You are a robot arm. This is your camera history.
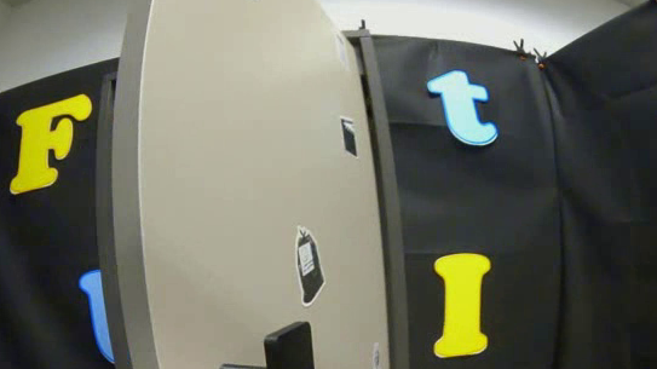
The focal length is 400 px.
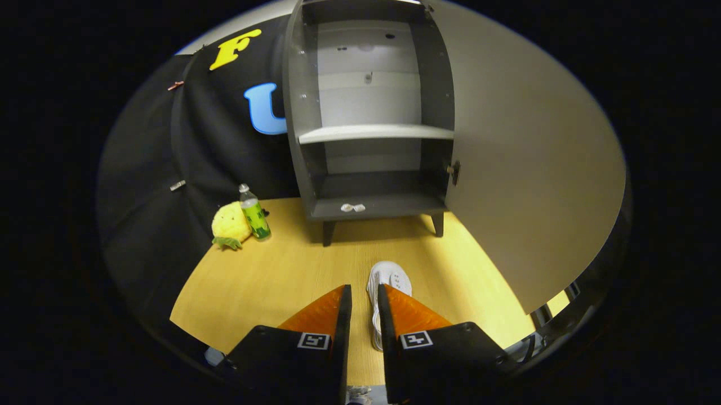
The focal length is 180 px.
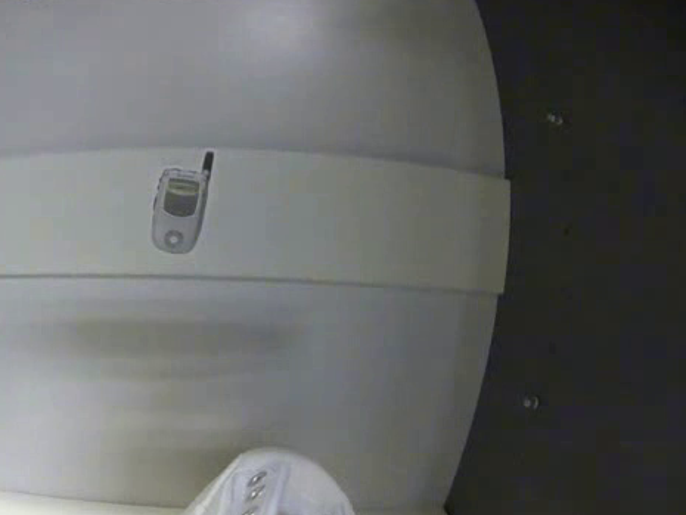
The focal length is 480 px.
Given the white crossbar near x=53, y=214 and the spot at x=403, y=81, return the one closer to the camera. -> The white crossbar near x=53, y=214
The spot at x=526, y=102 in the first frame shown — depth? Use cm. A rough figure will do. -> 107 cm
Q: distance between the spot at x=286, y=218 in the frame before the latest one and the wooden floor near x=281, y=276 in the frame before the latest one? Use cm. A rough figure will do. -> 29 cm
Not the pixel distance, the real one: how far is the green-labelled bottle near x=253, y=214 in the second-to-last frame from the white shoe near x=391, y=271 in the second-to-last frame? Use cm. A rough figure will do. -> 41 cm
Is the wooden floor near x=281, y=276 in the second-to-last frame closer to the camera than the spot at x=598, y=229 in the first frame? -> Yes
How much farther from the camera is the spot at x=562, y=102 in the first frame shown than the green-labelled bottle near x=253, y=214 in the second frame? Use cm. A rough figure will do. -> 57 cm
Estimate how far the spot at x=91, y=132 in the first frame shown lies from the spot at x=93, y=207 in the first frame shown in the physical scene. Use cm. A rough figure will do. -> 23 cm
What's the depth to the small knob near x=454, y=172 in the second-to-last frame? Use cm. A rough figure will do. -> 38 cm
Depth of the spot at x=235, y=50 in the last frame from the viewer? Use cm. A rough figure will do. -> 24 cm
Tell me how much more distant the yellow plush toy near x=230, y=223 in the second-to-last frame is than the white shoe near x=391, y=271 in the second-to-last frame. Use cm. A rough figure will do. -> 11 cm
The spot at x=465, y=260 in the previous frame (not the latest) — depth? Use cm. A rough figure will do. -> 42 cm
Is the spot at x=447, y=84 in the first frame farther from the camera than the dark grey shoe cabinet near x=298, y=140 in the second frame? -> Yes
